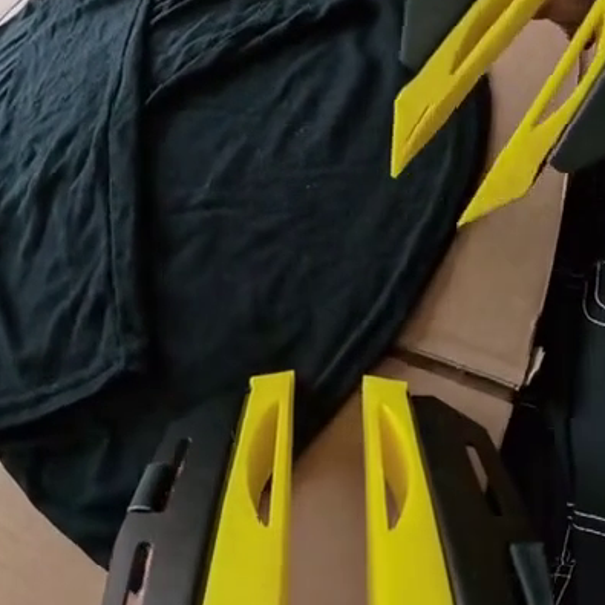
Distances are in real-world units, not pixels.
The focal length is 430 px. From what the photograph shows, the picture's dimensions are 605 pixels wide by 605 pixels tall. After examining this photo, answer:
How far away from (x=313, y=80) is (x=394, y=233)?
14.3 cm

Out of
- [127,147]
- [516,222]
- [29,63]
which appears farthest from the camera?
[29,63]

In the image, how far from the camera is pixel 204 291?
243 mm

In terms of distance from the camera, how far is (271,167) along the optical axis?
0.898 feet

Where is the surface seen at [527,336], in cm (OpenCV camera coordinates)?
(12.4, 1.5, 22.0)

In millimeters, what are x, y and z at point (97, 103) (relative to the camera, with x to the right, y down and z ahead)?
(-169, -170, 323)

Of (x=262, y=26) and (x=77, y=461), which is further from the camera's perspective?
(x=262, y=26)

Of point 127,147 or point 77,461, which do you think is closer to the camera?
point 77,461

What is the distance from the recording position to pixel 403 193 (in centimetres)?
25.5

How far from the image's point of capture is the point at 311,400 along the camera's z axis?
214 millimetres

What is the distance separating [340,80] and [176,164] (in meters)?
0.130

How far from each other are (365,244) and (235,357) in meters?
0.096

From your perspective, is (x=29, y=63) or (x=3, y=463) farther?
(x=29, y=63)

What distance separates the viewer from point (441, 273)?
0.785 ft

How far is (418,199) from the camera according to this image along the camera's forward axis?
25.3cm

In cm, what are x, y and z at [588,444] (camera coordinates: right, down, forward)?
(16.2, 7.4, 20.1)

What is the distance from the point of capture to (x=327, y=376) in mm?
217

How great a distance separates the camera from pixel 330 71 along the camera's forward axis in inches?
11.91

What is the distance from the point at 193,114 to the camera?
0.304m

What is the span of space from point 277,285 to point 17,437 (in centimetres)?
18.2

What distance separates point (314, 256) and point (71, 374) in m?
0.157

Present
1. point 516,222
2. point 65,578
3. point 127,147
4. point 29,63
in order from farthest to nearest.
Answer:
point 29,63
point 127,147
point 516,222
point 65,578

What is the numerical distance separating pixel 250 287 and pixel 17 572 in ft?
0.747
